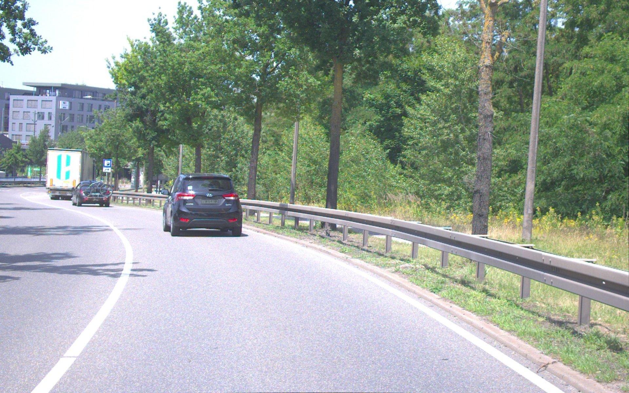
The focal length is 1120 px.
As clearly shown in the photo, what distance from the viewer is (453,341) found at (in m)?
10.5

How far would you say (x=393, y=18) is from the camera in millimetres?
28784

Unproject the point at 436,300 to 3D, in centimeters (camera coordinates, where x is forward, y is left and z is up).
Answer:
(1359, -150, -130)

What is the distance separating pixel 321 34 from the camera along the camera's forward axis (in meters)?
28.5

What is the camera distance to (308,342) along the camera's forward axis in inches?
417

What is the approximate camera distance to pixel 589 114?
3486cm

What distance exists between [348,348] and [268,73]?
30658 millimetres

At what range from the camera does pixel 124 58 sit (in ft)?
212

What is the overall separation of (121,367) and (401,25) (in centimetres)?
2059

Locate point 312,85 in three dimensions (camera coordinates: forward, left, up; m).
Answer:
(40.77, 0.01, 3.87)

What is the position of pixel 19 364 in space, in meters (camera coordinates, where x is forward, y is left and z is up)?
(9.11, 2.38, -1.39)

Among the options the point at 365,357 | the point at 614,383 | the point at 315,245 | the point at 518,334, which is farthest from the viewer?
the point at 315,245

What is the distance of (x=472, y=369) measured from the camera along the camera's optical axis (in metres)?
9.01

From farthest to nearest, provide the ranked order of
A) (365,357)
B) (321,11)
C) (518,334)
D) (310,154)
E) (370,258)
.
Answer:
(310,154) → (321,11) → (370,258) → (518,334) → (365,357)

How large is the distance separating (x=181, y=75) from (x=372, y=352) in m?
42.6

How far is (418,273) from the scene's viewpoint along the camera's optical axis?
53.4 feet

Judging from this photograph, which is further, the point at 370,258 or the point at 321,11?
the point at 321,11

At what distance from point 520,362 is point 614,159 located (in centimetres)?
2541

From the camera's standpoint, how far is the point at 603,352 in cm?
935

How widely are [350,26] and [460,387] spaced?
20880 millimetres

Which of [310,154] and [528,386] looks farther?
[310,154]

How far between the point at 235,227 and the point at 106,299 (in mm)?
13471

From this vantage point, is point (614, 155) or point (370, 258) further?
point (614, 155)
